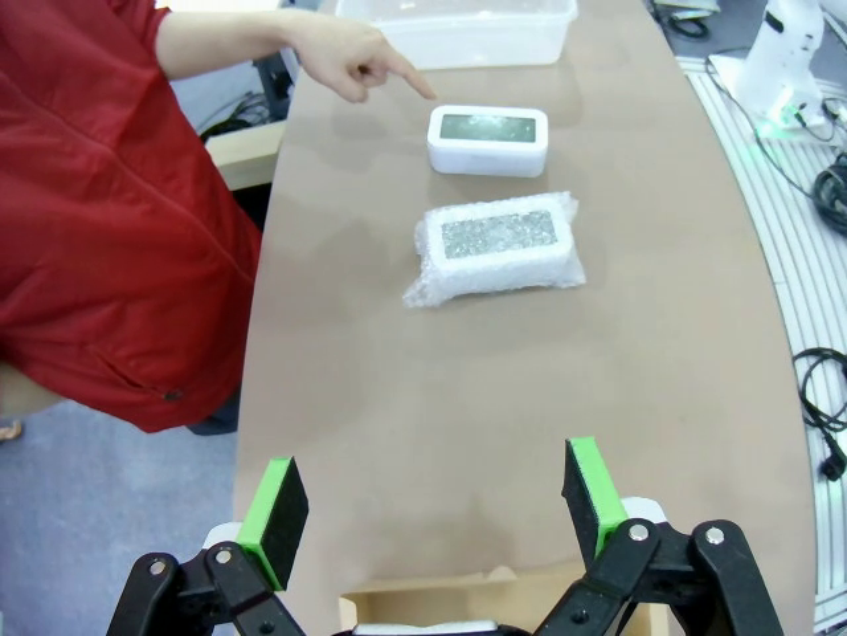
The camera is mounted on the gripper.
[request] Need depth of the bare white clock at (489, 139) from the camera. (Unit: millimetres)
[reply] 510
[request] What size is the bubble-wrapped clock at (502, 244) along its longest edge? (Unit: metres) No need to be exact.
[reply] 0.15
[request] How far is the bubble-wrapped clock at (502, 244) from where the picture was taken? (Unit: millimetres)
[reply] 448
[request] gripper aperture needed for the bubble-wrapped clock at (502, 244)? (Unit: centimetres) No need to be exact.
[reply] 9
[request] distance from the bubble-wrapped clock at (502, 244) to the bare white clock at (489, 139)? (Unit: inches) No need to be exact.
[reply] 6
